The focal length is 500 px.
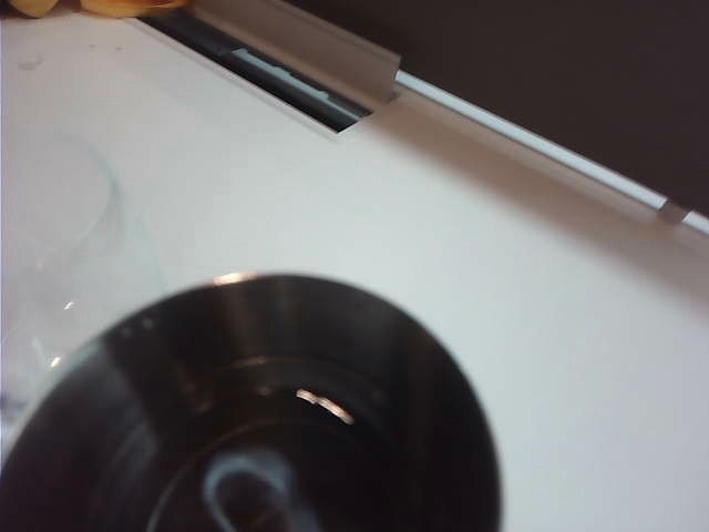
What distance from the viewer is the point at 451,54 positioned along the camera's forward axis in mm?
539

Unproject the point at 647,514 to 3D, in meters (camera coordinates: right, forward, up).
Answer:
(0.175, 0.307, -0.152)

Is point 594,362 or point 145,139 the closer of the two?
point 594,362

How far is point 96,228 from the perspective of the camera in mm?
402

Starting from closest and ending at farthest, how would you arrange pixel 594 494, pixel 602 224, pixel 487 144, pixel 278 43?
pixel 594 494
pixel 602 224
pixel 487 144
pixel 278 43

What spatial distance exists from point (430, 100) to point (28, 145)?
1.371 feet

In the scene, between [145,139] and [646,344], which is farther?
[145,139]

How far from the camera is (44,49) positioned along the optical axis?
1.887 ft

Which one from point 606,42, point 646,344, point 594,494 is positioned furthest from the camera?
point 606,42

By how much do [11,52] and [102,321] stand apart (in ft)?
1.352

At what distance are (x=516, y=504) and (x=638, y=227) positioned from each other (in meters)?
0.311

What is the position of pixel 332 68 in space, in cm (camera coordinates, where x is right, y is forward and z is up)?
(-3.4, 60.6, 23.5)

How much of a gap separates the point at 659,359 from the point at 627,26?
27.4 centimetres

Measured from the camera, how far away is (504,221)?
1.540ft

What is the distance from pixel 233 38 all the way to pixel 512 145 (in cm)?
37.6

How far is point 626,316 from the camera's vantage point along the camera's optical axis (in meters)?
0.410

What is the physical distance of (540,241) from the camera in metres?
0.458

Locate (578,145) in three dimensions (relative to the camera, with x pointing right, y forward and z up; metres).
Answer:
(0.218, 0.506, 0.119)

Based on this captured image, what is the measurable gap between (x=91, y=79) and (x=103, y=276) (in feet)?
0.946

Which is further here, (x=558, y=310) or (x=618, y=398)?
(x=558, y=310)

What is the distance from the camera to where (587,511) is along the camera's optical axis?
0.304 meters

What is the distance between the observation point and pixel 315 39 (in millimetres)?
602

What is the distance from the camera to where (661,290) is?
0.434 m
